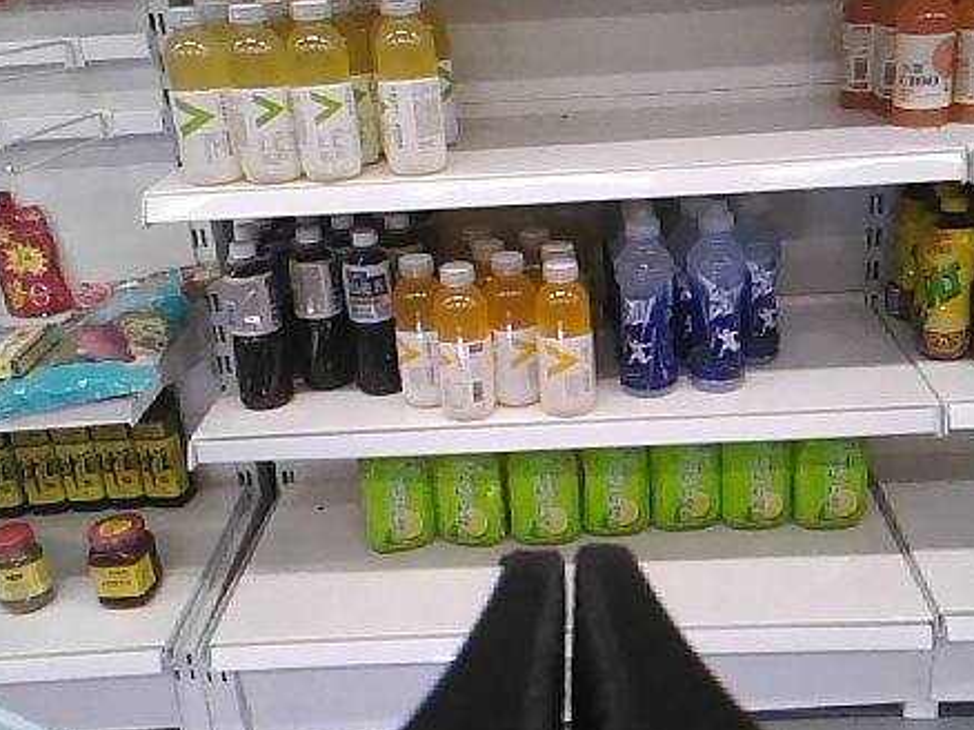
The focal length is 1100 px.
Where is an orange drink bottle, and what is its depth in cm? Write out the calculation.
Pixel: (928, 12)
Endpoints: (898, 32), (956, 36)
Size in pixels = √((956 − 898)² + (36 − 32)²) = 58 px
Actual size ≈ 6.3 cm
Depth = focal length × actual size / size in pixels = 1100 × 6.3 / 58 = 119.5 cm
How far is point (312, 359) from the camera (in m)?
1.399
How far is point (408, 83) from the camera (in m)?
1.162
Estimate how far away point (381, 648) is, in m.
1.370
